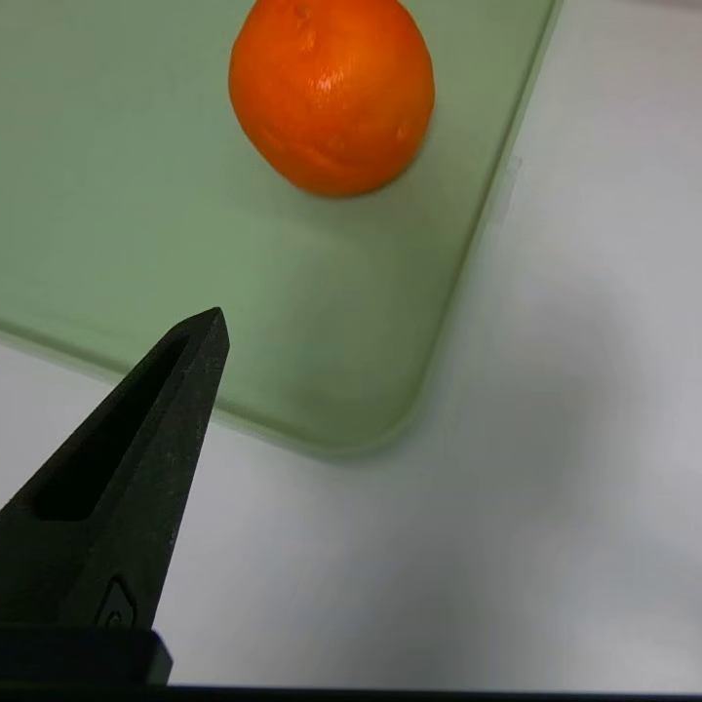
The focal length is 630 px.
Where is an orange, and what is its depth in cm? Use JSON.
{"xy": [331, 93], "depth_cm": 20.1}
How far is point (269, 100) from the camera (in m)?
0.20
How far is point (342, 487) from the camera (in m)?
0.24
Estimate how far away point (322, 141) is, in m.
0.21
